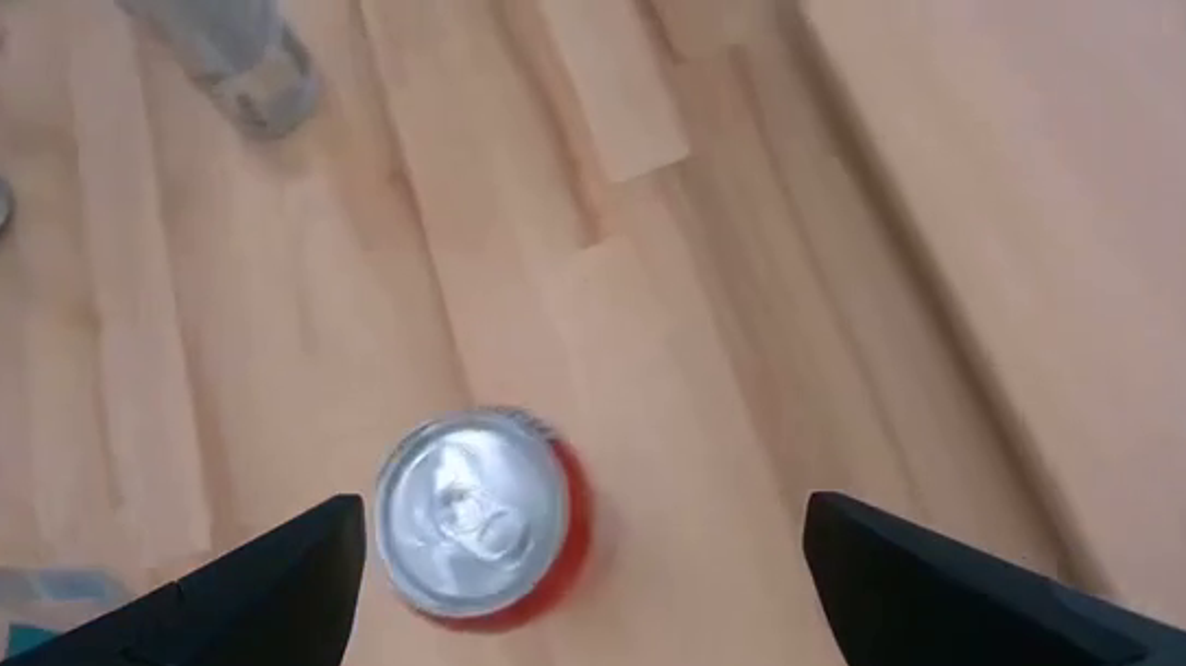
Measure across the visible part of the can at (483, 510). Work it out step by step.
Actual size: about 5.8 cm
Edge pixels: (483, 409), (483, 629)
Size in the image = 629 - 409 = 220 px
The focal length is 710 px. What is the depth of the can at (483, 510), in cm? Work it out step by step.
Distance from the camera = focal length * actual size / size in the image = 710 * 5.8 / 220 = 18.7 cm
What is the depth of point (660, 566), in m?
0.293
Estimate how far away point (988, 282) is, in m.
0.253
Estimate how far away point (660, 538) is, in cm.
29.6
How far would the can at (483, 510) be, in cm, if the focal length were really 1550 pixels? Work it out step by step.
Distance from the camera = focal length * actual size / size in the image = 1550 * 5.8 / 220 = 40.9 cm
